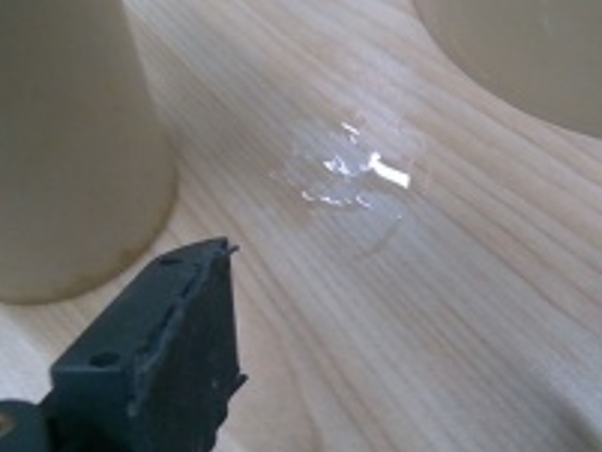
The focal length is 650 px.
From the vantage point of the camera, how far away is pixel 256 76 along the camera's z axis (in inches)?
6.84

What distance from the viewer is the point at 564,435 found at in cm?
11.3

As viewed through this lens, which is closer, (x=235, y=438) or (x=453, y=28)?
(x=235, y=438)

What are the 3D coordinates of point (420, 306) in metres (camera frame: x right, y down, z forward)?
(0.025, 0.017, 0.131)

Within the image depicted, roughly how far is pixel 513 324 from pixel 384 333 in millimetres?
26

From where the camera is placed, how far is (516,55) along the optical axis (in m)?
0.14

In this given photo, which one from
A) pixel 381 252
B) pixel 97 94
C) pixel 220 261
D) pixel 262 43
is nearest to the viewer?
pixel 220 261

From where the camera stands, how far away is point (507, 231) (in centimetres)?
13.8

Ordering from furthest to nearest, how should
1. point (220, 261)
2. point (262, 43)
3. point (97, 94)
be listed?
point (262, 43)
point (97, 94)
point (220, 261)

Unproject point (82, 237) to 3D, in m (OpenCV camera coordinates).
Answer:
(-0.042, 0.002, 0.134)

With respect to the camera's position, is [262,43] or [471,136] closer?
[471,136]

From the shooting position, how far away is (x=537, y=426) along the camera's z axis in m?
0.12

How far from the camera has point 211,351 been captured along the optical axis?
0.09 m

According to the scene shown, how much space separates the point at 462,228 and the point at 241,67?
0.08 metres

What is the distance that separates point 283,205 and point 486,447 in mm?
69

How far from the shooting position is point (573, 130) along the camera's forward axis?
14.9 centimetres

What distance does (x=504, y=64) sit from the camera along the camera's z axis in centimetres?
14.8

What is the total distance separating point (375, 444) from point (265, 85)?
0.10 metres

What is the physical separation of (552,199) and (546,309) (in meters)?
0.03

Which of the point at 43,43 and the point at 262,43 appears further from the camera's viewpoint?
the point at 262,43

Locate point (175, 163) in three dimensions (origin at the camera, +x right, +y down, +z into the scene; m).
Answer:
(-0.029, -0.015, 0.162)

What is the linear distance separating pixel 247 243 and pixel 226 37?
6.8cm

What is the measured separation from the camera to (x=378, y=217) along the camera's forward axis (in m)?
0.14
